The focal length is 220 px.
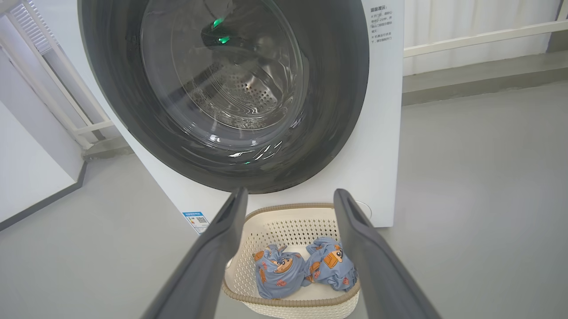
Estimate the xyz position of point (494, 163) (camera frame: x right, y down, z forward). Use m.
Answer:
(0.675, -0.040, 0.667)

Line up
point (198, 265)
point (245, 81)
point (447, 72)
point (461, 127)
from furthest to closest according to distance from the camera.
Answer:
point (447, 72), point (461, 127), point (245, 81), point (198, 265)

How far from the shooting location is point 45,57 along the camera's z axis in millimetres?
1384

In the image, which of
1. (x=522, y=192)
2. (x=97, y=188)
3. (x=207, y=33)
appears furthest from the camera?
(x=97, y=188)

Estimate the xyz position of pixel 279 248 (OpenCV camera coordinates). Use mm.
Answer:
(-9, 208, 626)

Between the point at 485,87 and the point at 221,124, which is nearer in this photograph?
the point at 221,124

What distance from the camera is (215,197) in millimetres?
585

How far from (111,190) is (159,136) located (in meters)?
1.06

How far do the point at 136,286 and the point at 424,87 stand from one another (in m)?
1.46

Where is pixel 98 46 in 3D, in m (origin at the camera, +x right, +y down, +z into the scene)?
(-0.311, -0.220, 0.355)

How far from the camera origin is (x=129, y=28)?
34.9cm

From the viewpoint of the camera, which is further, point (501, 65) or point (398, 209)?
point (501, 65)

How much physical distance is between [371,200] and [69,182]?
1.75 metres

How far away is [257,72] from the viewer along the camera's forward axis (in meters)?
0.41

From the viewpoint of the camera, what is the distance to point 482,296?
413 millimetres

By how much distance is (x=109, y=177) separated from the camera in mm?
1383

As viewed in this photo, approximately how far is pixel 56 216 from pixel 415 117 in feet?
6.39

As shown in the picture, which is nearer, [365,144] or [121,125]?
[365,144]

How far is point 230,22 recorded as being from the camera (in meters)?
0.35

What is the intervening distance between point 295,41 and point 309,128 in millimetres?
136

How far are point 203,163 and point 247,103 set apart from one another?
0.536 feet

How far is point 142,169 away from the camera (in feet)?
4.37

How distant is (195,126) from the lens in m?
0.48
